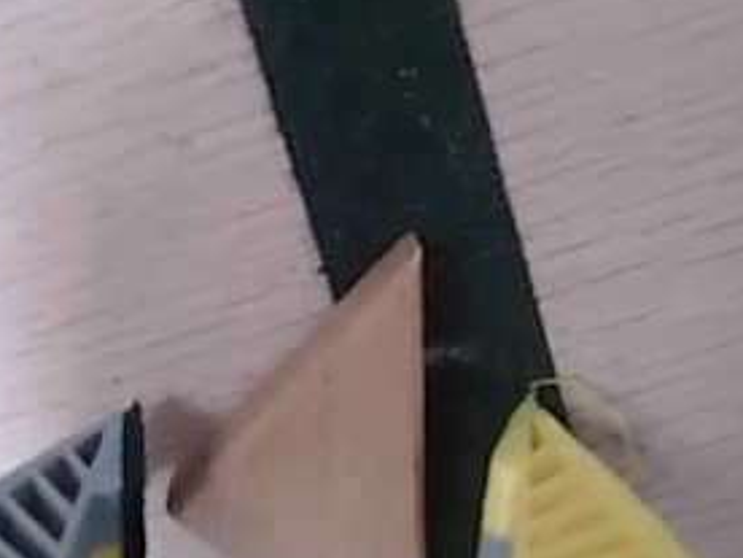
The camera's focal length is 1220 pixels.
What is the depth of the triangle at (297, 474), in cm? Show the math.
Physical span ≈ 2.5 cm
Opposite edges: (170, 478), (423, 471)
Apparent span = √((423 − 170)² + (478 − 471)²) = 253 px
Distance from the camera = focal length × physical span ÷ apparent span = 1220 × 2.5 ÷ 253 = 12.1 cm
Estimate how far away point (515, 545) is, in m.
0.10
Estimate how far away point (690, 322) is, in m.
0.12
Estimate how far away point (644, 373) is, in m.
0.12
